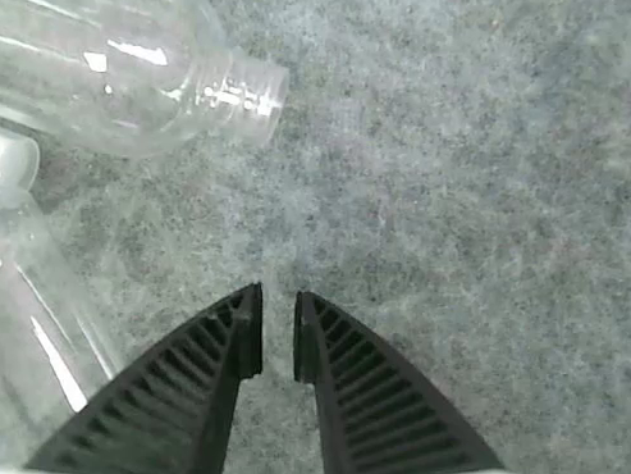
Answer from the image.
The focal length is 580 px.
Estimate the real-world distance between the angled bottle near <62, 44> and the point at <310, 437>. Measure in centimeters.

11.4 centimeters

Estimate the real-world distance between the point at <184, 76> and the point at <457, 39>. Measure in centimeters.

7.2 centimeters

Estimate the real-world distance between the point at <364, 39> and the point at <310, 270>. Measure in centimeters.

6.3 centimeters

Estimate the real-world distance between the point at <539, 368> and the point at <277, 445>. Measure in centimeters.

6.8 centimeters

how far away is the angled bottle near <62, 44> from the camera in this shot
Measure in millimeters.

141 millimeters

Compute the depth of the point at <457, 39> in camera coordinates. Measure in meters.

0.152 meters

